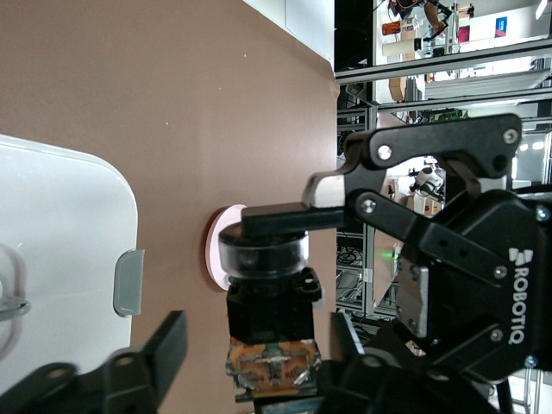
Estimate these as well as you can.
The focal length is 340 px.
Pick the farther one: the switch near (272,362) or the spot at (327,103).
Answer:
the spot at (327,103)
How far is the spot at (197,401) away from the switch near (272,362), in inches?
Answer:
23.7 inches
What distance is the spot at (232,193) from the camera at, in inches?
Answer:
28.2 inches
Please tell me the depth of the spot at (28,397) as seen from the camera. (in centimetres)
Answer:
9.2 centimetres
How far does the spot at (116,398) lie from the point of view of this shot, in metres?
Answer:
0.087 metres
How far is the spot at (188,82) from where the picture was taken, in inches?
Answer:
23.3 inches
